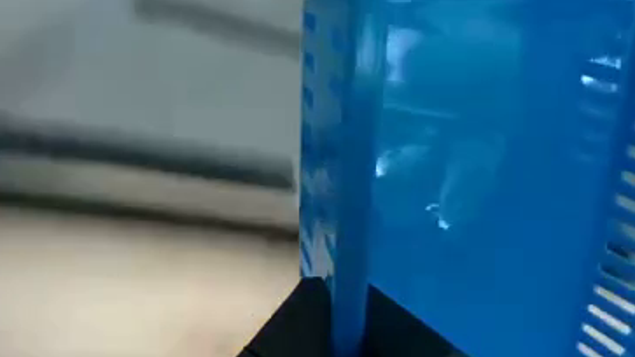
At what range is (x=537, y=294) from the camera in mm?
192

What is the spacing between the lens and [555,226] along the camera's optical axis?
18.8 cm

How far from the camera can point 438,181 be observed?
0.576ft

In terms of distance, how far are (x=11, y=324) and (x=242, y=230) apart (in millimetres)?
174

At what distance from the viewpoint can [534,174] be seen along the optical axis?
0.182m

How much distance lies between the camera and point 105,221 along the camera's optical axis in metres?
0.377

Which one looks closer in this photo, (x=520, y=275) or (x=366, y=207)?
(x=366, y=207)

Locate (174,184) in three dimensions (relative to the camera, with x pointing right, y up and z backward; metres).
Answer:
(-0.106, -0.005, -0.412)

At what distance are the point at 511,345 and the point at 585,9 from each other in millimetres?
108

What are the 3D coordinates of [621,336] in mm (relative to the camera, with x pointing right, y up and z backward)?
(97, -51, -185)

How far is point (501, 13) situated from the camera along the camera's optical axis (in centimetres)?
16.7

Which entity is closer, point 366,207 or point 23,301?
point 366,207

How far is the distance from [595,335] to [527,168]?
63mm

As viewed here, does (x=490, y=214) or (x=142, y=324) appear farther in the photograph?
(x=142, y=324)

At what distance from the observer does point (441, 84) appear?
0.553 ft

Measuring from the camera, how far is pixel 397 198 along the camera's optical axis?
6.80 inches

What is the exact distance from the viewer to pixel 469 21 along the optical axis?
16.6 cm

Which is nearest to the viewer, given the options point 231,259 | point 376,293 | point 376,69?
point 376,69

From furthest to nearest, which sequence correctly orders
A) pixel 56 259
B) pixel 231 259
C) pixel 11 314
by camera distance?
pixel 231 259
pixel 56 259
pixel 11 314

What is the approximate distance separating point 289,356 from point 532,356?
153 millimetres

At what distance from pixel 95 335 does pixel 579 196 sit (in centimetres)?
27.6

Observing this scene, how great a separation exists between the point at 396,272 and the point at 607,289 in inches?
2.83

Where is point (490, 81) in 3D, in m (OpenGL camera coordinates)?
(0.050, 0.028, -0.172)
